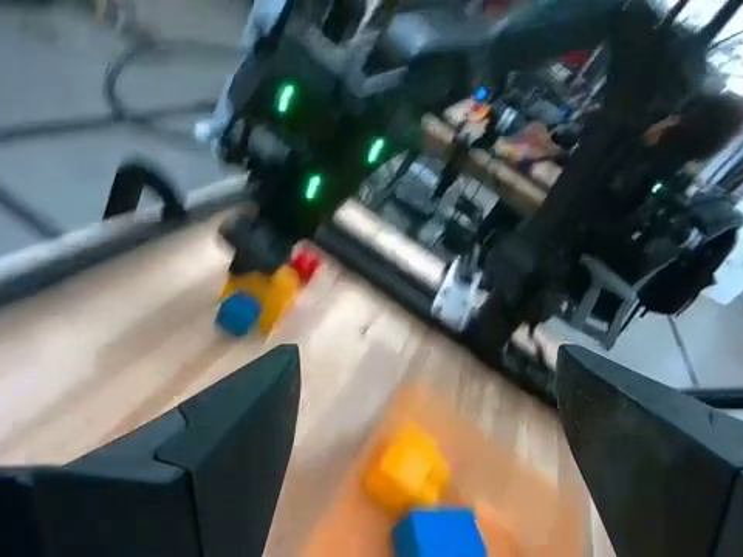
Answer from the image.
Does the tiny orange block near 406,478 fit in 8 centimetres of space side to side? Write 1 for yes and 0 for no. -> 1
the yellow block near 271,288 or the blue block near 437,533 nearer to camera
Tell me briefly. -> the blue block
